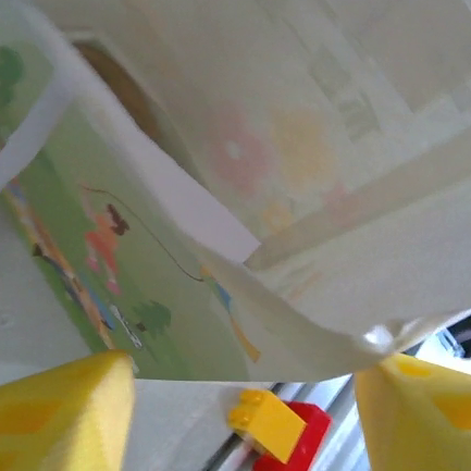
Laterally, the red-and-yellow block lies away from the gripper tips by 23mm right.
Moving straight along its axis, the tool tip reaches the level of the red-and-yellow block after 130mm.
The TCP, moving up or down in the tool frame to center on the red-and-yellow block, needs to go 196mm down.
